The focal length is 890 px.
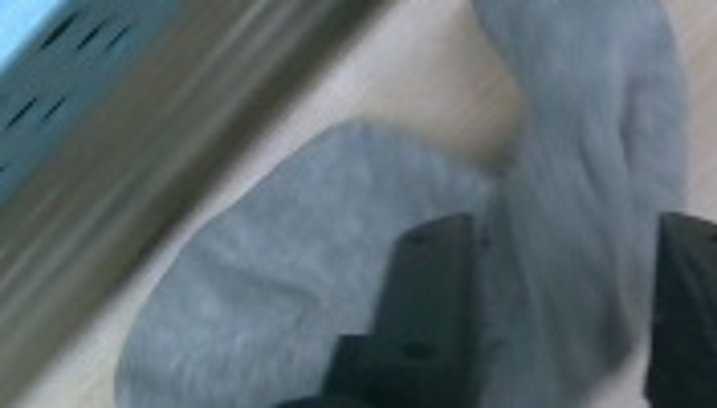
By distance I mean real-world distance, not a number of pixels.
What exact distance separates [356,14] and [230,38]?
24 millimetres

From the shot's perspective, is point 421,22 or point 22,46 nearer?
point 22,46

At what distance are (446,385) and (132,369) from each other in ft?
0.374

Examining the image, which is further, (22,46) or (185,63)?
(185,63)

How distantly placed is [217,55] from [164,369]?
0.201 feet

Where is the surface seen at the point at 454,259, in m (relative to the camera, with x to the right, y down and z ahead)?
(0.011, 0.006, 0.102)

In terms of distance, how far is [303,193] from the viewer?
0.572ft

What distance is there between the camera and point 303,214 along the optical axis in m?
0.174

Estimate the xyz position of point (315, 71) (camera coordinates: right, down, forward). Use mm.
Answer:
(-8, -25, 174)

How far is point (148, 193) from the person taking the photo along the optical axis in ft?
0.582

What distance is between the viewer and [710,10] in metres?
0.173

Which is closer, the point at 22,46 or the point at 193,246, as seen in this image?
the point at 22,46

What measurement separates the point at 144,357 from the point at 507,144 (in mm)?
82

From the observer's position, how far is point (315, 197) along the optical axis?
6.85 inches

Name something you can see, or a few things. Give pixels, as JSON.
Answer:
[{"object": "grey sock", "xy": [568, 218]}]

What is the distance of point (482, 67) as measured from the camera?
17.4 cm

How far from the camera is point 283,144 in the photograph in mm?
176

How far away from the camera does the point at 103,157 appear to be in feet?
0.578
